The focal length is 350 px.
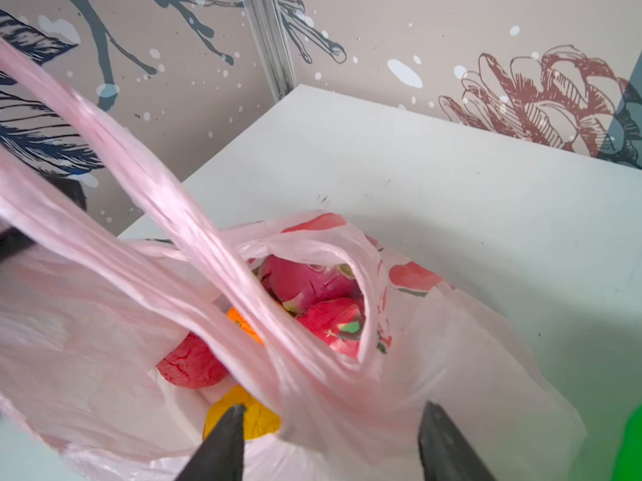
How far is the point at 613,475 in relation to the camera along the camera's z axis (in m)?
0.18

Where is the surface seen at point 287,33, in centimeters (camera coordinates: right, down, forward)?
(-6.1, -36.4, 63.7)

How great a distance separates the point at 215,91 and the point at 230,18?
11.7 centimetres

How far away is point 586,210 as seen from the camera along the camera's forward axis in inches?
14.81

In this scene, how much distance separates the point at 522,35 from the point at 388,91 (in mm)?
218

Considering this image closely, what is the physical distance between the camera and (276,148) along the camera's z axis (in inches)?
22.39

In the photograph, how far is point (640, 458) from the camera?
17.5 centimetres

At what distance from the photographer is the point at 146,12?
0.50m

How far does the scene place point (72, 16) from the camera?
444 millimetres

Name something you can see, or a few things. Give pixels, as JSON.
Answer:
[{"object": "yellow citrus", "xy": [263, 422]}, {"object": "bumpy red ball", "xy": [190, 364]}, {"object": "handle strips", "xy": [31, 189]}]

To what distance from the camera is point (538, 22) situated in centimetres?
38.1

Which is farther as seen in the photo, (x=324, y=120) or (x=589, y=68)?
(x=324, y=120)

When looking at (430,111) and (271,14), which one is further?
(271,14)

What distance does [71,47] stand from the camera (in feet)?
1.50

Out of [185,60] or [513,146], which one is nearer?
[513,146]

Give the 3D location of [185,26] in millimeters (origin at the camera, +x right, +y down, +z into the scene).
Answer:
(-214, -319, 547)

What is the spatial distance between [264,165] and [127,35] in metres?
0.25

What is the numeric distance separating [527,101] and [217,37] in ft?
1.64
